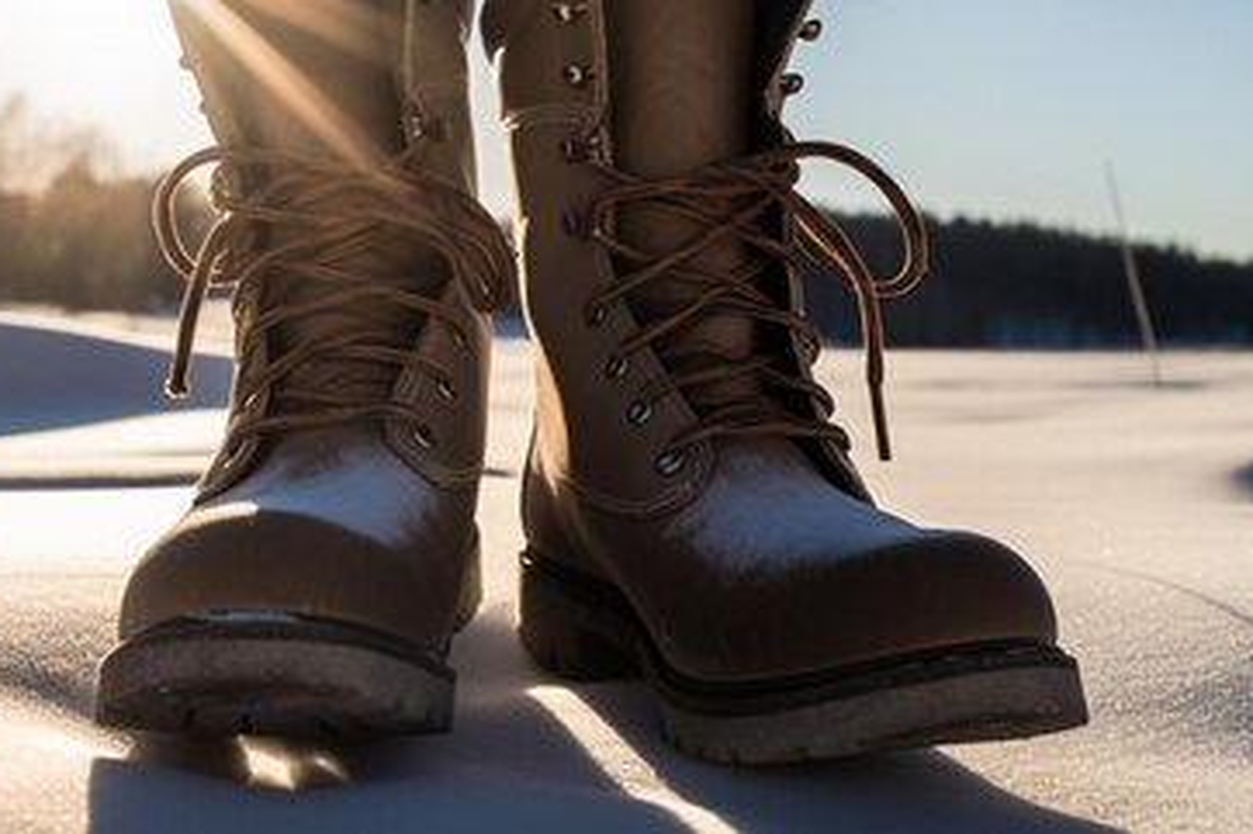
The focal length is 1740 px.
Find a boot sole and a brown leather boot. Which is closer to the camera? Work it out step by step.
Boot sole: at (804, 700), depth: about 44.7 cm
Brown leather boot: at (718, 361), depth: about 57.1 cm
Compare the depths: 44.7 < 57.1
Closer: boot sole
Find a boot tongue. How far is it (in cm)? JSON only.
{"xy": [680, 77], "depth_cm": 60.1}
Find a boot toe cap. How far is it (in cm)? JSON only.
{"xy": [867, 610], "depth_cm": 44.9}
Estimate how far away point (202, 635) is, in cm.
43.1
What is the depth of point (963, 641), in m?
0.439
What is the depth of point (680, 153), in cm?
60.0
